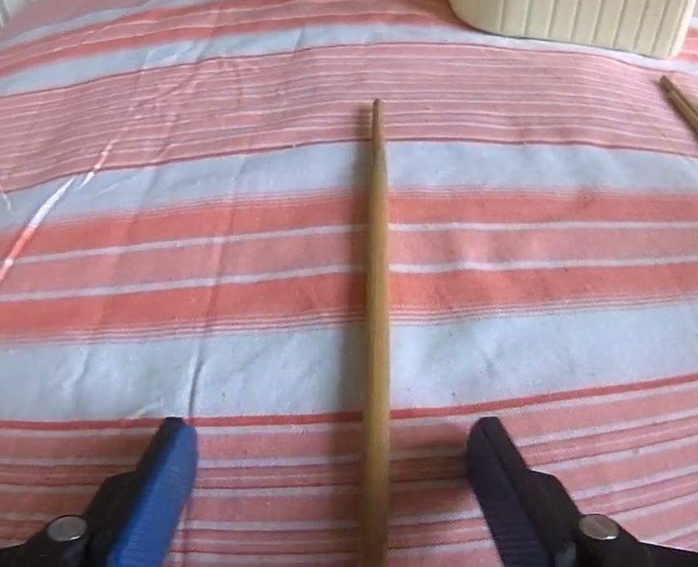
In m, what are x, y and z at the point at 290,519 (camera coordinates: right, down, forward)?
(-0.013, 0.055, 0.108)

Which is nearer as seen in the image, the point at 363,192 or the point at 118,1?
the point at 363,192

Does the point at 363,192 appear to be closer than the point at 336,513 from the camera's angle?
No

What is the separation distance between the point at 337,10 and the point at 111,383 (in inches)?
9.56

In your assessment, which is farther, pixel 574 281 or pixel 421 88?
pixel 421 88

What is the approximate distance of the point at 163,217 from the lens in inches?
6.62

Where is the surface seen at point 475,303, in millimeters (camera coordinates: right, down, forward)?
(37, 6, 146)

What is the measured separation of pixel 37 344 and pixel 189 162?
9.0 centimetres

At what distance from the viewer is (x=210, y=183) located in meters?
0.178

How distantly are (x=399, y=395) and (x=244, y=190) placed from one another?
3.64 inches

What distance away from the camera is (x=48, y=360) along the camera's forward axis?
133 mm

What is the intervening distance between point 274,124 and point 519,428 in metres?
0.148

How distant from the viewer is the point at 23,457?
0.374ft

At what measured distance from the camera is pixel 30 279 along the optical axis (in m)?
0.152

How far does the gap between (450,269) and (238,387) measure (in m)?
0.072

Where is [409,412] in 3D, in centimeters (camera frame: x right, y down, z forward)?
(1.5, 3.3, 12.5)

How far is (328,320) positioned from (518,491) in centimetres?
7.4

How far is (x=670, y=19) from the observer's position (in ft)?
0.764

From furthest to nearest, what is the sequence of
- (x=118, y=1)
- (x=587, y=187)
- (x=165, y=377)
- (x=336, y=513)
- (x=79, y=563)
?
(x=118, y=1), (x=587, y=187), (x=165, y=377), (x=336, y=513), (x=79, y=563)

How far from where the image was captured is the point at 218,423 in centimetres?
12.3

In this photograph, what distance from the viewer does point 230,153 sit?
0.188 metres

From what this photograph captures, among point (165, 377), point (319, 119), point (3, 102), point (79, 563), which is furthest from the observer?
point (3, 102)

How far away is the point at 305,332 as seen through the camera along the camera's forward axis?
0.140 meters
